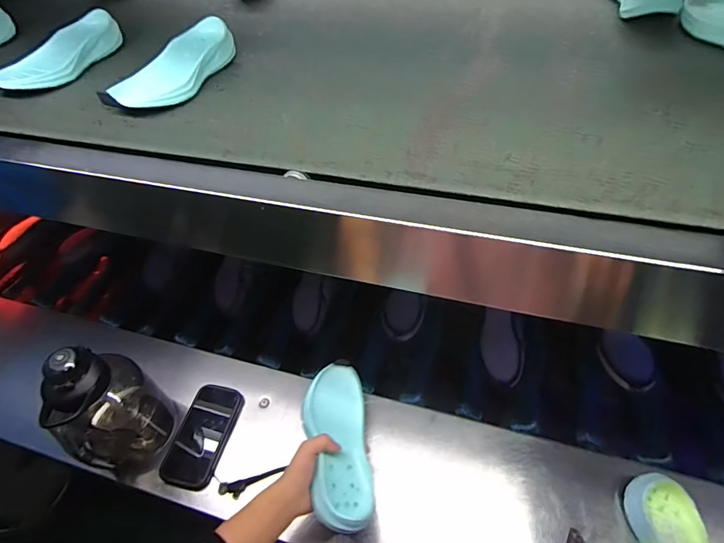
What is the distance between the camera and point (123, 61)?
0.681 m

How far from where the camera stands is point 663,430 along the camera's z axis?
0.691m

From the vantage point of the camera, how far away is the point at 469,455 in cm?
63.3

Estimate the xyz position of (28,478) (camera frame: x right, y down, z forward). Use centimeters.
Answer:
(-90.6, 56.2, 113.4)

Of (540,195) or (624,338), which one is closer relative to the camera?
(540,195)

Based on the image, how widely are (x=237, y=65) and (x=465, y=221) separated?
465 millimetres

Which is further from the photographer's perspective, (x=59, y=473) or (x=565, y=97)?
(x=59, y=473)

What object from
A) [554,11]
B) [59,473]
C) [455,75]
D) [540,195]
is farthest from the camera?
[59,473]

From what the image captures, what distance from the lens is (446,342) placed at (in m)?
0.810

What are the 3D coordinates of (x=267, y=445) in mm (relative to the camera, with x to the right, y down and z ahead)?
(-154, 283, 679)

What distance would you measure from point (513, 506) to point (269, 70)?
0.708 metres

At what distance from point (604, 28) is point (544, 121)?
0.295m

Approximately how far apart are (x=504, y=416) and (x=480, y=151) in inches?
20.69

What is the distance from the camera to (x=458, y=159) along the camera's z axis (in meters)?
0.429

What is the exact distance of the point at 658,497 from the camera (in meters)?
0.564

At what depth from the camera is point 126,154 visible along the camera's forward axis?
46.9 cm

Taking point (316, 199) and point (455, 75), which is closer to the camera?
point (316, 199)

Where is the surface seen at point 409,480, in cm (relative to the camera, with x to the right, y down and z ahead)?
(7.3, 32.0, 63.7)

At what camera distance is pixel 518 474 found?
2.019 ft

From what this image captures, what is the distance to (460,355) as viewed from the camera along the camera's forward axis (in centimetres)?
80.3

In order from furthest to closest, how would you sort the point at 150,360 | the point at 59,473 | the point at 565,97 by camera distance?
the point at 59,473, the point at 150,360, the point at 565,97

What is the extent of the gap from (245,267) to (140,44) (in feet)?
1.469

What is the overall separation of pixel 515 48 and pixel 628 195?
0.324m
